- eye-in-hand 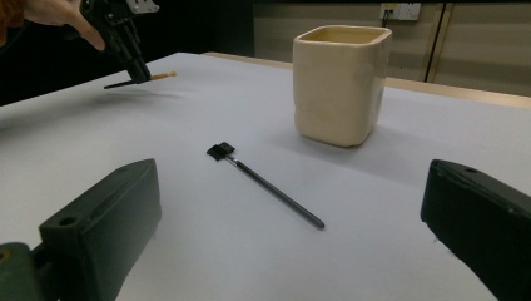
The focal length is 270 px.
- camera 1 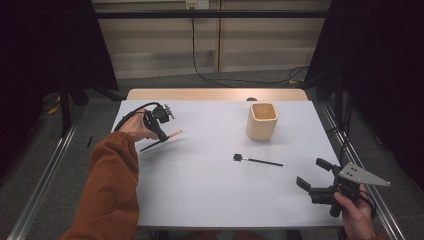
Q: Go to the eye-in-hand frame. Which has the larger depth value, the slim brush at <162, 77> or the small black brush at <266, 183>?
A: the slim brush
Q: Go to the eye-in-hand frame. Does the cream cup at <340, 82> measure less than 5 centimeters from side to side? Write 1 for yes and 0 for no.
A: 0
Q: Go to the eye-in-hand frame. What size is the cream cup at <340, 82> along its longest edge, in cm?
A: 13.6 centimeters
